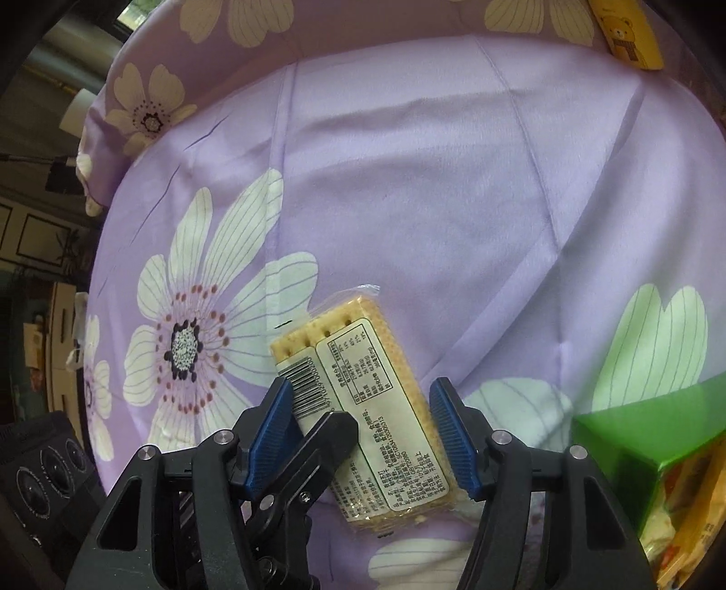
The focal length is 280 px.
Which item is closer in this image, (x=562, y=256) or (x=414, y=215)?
(x=562, y=256)

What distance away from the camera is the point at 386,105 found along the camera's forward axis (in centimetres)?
15.0

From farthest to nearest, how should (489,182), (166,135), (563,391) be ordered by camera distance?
(166,135) → (489,182) → (563,391)

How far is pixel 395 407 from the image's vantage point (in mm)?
110

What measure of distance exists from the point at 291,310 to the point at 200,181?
6.68 inches

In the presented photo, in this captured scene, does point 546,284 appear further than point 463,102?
No

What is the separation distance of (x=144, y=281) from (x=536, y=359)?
32.5 cm

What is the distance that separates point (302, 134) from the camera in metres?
0.17

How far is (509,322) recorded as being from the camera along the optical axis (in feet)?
0.36

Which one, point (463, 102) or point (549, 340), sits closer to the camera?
point (549, 340)

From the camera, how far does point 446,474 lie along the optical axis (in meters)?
0.10

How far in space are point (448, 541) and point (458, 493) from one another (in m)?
0.04

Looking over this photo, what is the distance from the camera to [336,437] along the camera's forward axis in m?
0.10

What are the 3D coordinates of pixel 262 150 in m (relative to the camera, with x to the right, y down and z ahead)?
(-0.077, -0.126, 0.184)

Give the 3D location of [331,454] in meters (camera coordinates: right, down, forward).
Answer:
(-0.012, 0.056, 0.099)

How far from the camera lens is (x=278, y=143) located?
7.03 inches

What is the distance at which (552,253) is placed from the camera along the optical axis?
10.5cm

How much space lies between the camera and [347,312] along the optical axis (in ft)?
0.41

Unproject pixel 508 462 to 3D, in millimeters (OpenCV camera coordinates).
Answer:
(42, 43, 62)

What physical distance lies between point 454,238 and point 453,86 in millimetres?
117

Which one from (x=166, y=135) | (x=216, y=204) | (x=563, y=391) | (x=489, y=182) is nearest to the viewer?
(x=563, y=391)

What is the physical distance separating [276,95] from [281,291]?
0.642 ft

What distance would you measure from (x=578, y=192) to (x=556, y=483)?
13.0cm
